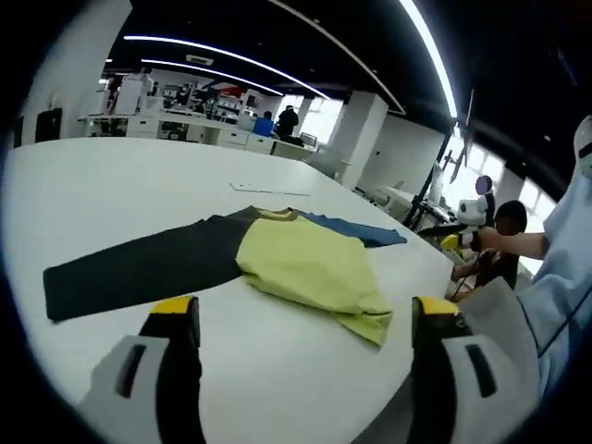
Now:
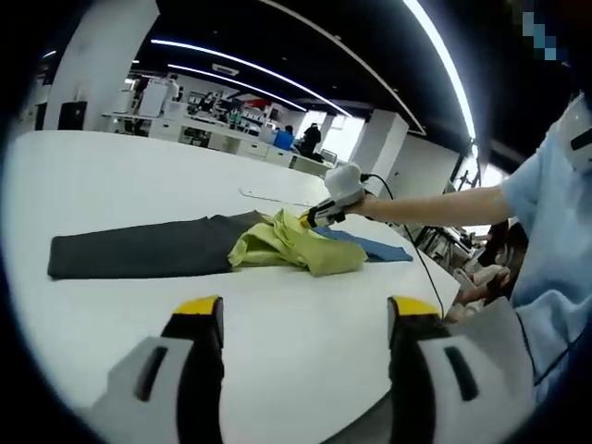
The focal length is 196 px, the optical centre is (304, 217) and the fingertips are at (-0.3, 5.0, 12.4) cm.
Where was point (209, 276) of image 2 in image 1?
[216, 286]
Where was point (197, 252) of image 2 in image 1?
[200, 262]
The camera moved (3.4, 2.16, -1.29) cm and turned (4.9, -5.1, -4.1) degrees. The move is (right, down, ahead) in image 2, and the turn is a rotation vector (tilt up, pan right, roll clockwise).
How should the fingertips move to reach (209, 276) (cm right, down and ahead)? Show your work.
Same point in image 1: (216, 286)
Lens distortion: noticeable, but triangulation still works here
Corrected for the turn = (216, 286) rotated by (-4.9, 5.1, 4.1) degrees = (229, 297)
Disparity in y = 297 - 276 = 21 px
Pixels from centre = 297 - 217 = 80 px
Depth = (focal length · move down - pixels from centre · move ahead) / disparity = (196 · 2.16 - 80 · (-1.29)) / 21 = (423.36 - (-103.2)) / 21 = 526.56 / 21 = 25.1 cm
Right of the camera ≈ -13.8 cm
Down from the camera ≈ 8.5 cm
From the fingertips = (right, down, depth) - fingertips = (-13.8, 8.5, 25.1) - (-0.3, 5.0, 12.4) = (-13.5, 3.5, 12.7) cm
Would the fingertips close on that exact spot? no
